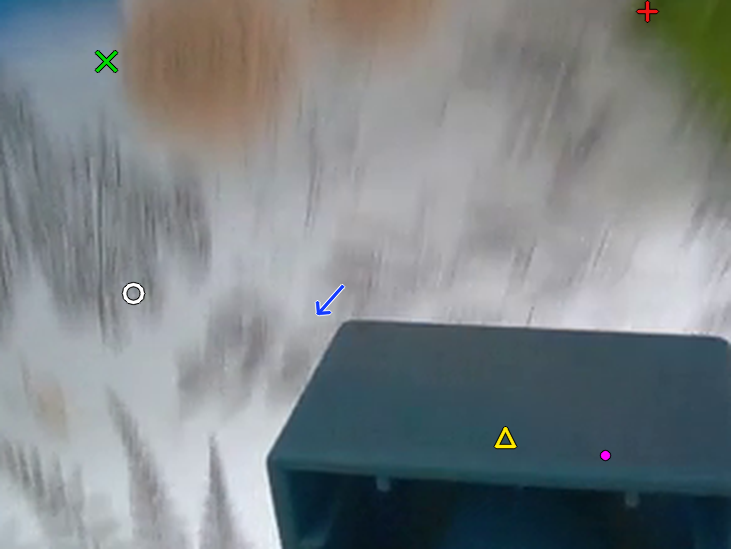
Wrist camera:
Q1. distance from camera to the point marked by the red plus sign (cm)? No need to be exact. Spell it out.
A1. seventeen centimetres

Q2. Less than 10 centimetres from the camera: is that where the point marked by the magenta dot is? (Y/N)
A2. Y

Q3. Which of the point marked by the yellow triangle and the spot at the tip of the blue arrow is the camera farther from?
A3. the spot at the tip of the blue arrow

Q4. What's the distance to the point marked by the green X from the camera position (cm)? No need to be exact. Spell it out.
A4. twenty-three centimetres

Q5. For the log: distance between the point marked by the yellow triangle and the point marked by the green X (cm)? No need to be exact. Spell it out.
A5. nineteen centimetres

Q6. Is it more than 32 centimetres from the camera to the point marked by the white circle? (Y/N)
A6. N

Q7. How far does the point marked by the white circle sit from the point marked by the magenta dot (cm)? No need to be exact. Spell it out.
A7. eighteen centimetres

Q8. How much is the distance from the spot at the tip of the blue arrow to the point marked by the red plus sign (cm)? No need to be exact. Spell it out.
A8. nine centimetres

